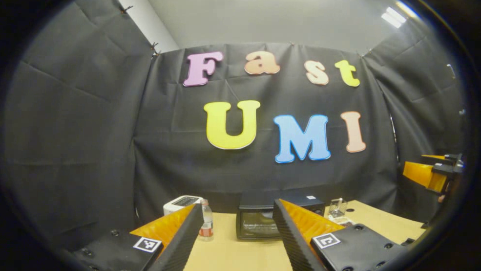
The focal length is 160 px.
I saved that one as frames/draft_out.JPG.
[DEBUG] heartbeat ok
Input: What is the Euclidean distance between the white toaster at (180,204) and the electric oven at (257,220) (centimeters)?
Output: 33.6
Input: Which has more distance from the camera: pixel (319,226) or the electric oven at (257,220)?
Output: electric oven at (257,220)
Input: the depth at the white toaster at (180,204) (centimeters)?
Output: 58.8
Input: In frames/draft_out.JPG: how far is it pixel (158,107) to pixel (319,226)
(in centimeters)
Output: 116.2
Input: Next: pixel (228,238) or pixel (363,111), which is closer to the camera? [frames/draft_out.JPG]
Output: pixel (228,238)
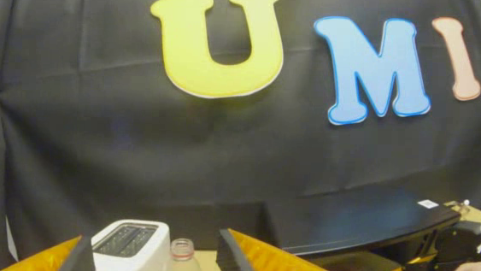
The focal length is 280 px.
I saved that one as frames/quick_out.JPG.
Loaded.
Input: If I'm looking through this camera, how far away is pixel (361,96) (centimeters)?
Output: 69.1
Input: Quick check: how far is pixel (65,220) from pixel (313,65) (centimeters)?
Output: 84.6
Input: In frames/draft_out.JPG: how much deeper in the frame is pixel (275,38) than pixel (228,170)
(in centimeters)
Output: 109.6
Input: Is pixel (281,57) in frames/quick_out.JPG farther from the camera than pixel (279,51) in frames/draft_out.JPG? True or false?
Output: false
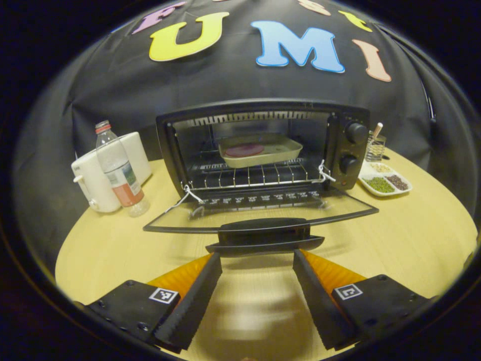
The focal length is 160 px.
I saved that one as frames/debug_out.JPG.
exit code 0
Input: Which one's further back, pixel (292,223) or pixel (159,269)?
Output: pixel (159,269)
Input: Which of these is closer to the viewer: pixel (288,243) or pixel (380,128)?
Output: pixel (288,243)
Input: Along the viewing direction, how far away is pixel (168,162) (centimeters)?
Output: 25.7
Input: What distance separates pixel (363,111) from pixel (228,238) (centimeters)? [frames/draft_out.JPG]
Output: 130.1
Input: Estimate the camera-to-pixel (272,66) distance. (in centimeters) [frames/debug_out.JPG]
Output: 41.2
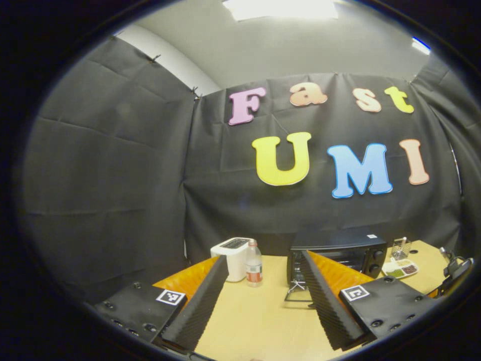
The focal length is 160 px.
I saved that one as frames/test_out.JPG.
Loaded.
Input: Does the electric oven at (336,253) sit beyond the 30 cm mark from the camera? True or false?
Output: true
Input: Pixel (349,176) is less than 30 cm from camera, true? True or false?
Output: false
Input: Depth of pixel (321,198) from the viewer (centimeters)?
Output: 75.5
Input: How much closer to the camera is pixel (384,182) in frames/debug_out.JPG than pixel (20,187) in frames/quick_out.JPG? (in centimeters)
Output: 31.8
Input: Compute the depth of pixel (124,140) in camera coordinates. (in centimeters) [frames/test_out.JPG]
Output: 71.9
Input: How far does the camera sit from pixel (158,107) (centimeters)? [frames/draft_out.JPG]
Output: 99.6
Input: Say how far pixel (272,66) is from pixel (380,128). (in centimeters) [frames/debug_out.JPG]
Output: 41.3
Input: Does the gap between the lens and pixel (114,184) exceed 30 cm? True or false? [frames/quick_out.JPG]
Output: true
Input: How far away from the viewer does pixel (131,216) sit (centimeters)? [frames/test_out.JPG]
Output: 68.5
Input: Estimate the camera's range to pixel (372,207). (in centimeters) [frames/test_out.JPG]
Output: 61.6
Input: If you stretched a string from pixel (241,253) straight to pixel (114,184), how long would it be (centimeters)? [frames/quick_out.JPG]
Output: 62.2
